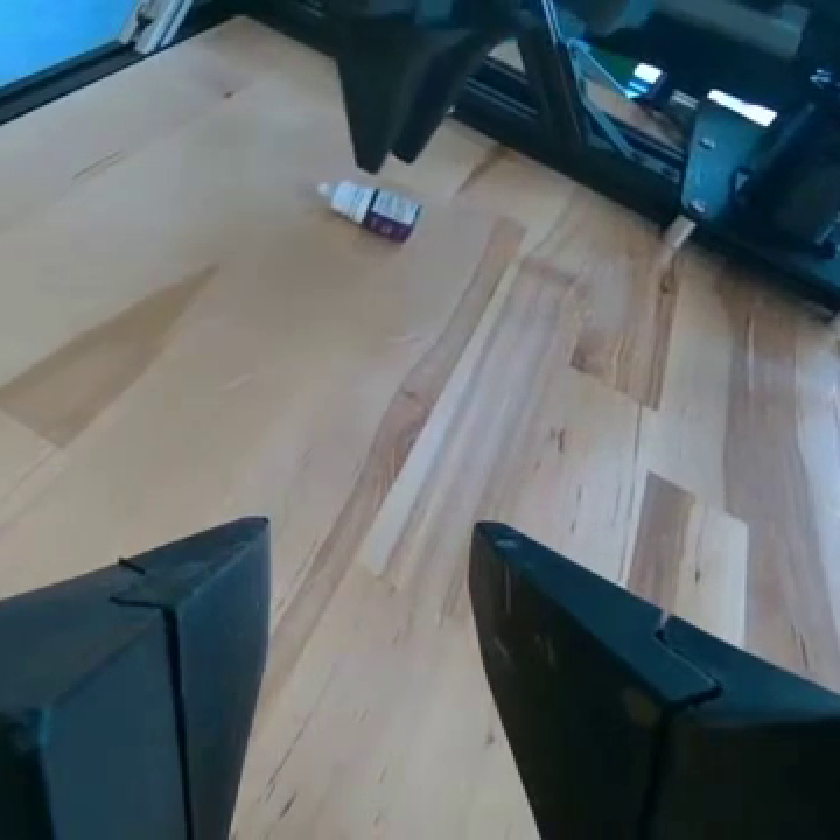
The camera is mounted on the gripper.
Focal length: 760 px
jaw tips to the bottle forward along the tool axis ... 11.0 inches
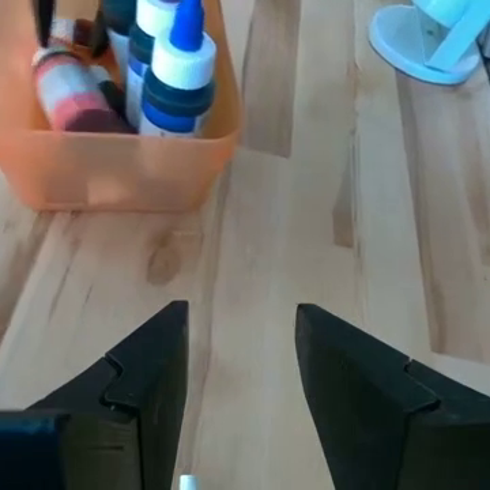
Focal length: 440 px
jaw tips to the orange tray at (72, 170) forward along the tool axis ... 4.6 inches
